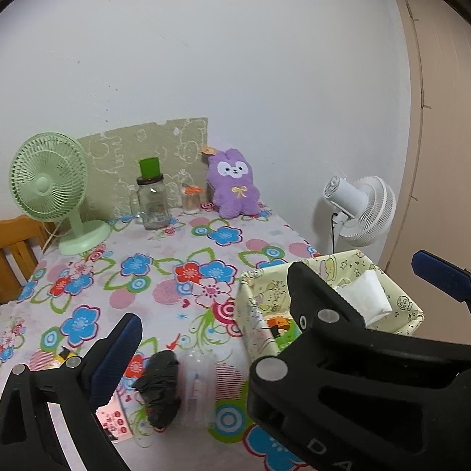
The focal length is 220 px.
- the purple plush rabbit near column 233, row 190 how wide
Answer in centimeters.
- Looks like 11.7 centimeters.
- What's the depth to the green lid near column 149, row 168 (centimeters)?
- About 50.4 centimeters from the camera.
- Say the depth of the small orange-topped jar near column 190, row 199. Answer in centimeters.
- That's 63.0 centimeters.
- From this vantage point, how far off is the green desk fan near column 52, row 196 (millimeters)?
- About 365 millimeters from the camera.
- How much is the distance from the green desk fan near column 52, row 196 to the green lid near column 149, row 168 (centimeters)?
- It's about 25.0 centimeters.
